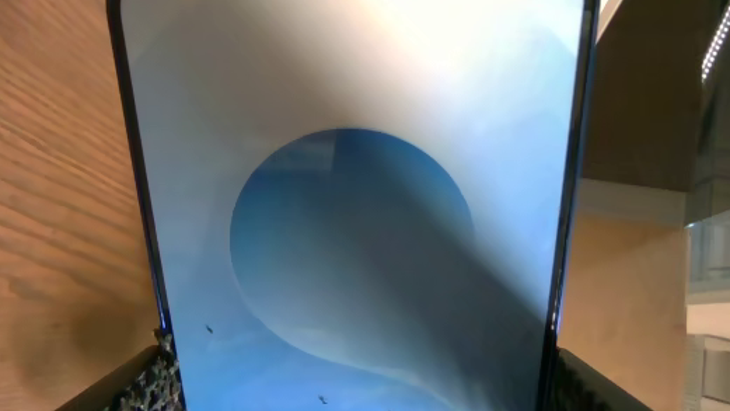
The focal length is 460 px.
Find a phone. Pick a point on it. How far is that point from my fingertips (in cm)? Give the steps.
Where the fingertips would meet: at (357, 373), depth ≈ 9.5 cm
Phone: at (353, 93), depth ≈ 7.1 cm
Forward = object depth - fingertip depth = 7.1 - 9.5 = -2.4 cm
Right of the fingertips ≈ 0.0 cm
Down from the fingertips ≈ -5.2 cm
Total distance = √(forward² + right² + down²) = √((-2.4)² + 0.0² + (-5.2)²) = 5.7 cm
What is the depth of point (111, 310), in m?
0.365
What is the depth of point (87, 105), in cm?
30.3
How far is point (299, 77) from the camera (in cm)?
7.1
